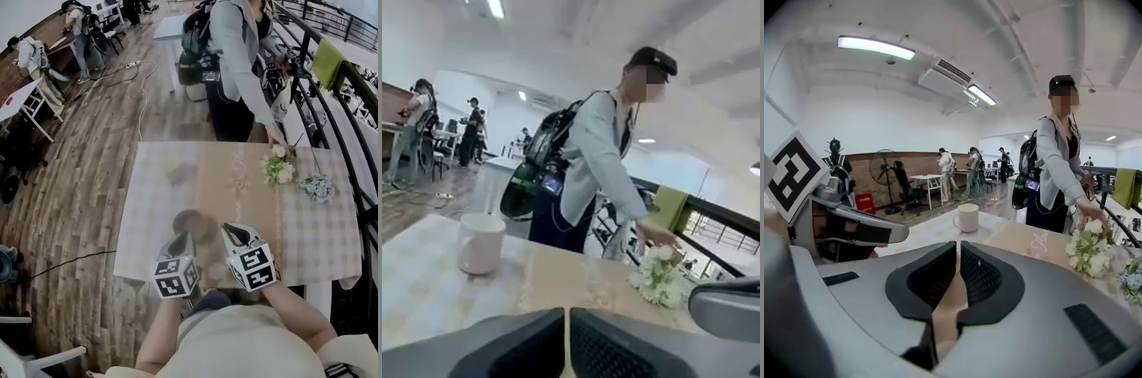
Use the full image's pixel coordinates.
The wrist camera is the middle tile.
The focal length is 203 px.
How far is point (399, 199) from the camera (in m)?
1.961
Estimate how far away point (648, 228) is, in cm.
51.9
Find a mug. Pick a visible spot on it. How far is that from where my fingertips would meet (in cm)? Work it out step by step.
Where the fingertips would meet: at (575, 304), depth ≈ 11.0 cm
Mug: at (482, 243), depth ≈ 31.5 cm
Ahead = object depth − fingertip depth = 31.5 − 11.0 = 20.5 cm
Right of the fingertips ≈ -13.5 cm
Down from the fingertips ≈ -0.1 cm
Straight-line distance = √(ahead² + right² + down²) = √(20.5² + (-13.5)² + (-0.1)²) = 24.5 cm
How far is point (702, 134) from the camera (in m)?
4.005
